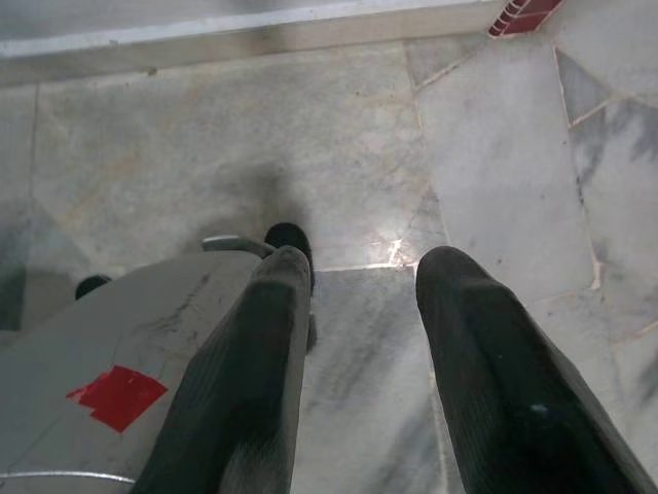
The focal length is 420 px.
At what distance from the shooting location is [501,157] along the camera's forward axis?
0.619 m

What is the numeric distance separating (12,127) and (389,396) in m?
0.723

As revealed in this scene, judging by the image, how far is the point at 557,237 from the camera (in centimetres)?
62.2

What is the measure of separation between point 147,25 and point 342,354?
53.0cm

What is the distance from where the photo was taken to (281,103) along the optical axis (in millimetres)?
626

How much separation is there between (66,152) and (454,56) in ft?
2.013

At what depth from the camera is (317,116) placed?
626mm

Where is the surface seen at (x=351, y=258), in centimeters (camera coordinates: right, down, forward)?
(3.2, 2.5, 63.4)

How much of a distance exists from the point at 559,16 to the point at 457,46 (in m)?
0.154

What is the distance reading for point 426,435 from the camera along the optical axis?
0.641 metres

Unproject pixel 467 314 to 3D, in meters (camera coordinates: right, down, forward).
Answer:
(0.023, 0.012, 0.070)

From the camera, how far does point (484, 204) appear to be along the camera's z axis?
2.044 ft

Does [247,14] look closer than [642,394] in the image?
Yes

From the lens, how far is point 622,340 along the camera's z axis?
62.7 centimetres

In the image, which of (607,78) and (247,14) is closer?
(247,14)

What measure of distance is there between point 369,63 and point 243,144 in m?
0.226

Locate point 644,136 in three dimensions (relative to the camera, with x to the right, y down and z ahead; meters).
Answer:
(0.465, -0.157, 0.612)

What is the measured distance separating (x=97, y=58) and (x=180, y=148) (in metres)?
0.162

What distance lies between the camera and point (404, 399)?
639 mm

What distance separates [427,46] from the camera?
613 millimetres
